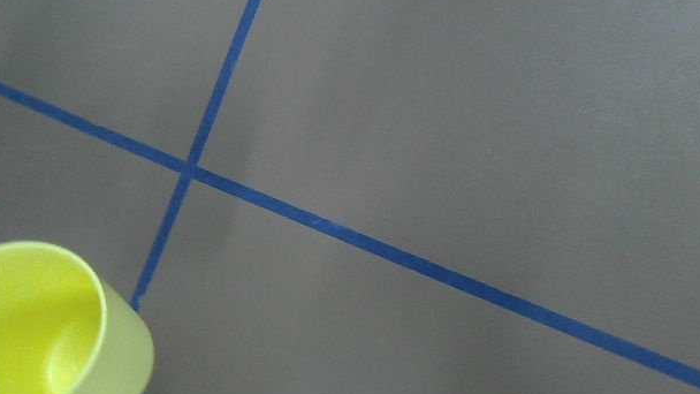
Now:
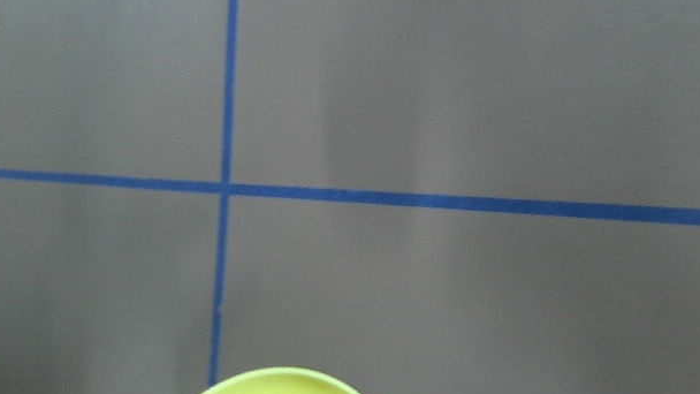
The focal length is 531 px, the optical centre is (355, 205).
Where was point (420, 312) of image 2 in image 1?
[365, 375]
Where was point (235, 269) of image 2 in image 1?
[171, 261]
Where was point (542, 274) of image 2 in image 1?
[505, 376]
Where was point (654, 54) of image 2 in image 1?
[680, 198]
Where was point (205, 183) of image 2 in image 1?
[169, 157]
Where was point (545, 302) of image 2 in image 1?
out of view
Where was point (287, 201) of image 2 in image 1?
[257, 208]
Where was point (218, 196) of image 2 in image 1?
[179, 175]
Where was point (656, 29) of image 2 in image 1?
[689, 175]
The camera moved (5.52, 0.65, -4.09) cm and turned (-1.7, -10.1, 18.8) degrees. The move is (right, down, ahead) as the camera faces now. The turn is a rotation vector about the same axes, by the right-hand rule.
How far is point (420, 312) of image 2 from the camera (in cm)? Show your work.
In image 1: (365, 375)
Lens distortion: small
With the camera's turn undone = (365, 375) rotated by (1.7, 10.1, -18.8) degrees = (511, 335)
Parallax in x = 511 − 420 = 91 px
Pixels from centre = 511 − 355 = 156 px
Depth = (focal length × move right − pixels from centre × move ahead) ÷ parallax = (531 × 5.52 − 156 × (-4.09)) ÷ 91 = (2931.12 − (-638.04)) ÷ 91 = 3569.16 ÷ 91 = 39.2 cm
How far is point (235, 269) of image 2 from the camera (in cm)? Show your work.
In image 1: (171, 261)
Lens distortion: small
With the camera's turn undone = (171, 261) rotated by (1.7, 10.1, -18.8) degrees = (293, 282)
Parallax in x = 293 − 235 = 58 px
Pixels from centre = 293 − 355 = -62 px
Depth = (focal length × move right − pixels from centre × move ahead) ÷ parallax = (531 × 5.52 − (-62) × (-4.09)) ÷ 58 = (2931.12 − 253.58) ÷ 58 = 2677.54 ÷ 58 = 46.2 cm
